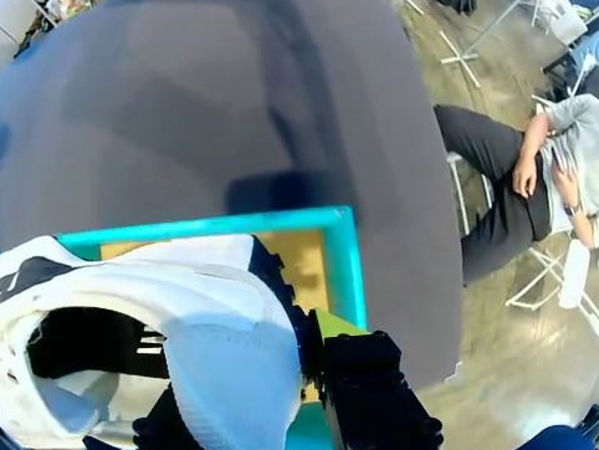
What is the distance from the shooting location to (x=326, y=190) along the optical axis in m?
0.375

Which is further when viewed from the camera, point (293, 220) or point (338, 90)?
point (338, 90)

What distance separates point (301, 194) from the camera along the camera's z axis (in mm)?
372

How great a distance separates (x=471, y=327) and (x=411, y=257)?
128.4cm

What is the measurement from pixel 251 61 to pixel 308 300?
391 mm

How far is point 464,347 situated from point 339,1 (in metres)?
1.673

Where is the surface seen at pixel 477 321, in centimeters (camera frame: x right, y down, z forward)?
(104.2, 57.7, 120.4)

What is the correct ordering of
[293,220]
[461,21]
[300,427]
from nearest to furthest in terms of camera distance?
[293,220] < [300,427] < [461,21]

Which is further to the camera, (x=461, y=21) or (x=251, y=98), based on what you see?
(x=461, y=21)

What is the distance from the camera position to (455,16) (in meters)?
1.330

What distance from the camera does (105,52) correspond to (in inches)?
13.92

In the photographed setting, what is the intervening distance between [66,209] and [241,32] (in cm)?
46.1

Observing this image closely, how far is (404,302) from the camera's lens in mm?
378

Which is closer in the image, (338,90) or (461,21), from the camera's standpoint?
(338,90)

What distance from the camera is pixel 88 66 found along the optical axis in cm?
35.0

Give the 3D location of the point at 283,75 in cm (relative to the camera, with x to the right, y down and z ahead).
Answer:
(-2.4, -24.3, 37.8)

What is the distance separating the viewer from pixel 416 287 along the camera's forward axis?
38.1 cm

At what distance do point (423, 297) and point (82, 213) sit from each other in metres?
0.592

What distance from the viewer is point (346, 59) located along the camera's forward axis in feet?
1.275

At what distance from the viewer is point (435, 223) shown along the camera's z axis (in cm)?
38.7

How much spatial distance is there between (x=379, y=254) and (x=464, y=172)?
3.997 feet

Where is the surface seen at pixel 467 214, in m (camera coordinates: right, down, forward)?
(0.925, -0.044, 1.230)

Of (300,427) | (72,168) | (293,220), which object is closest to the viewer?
(293,220)
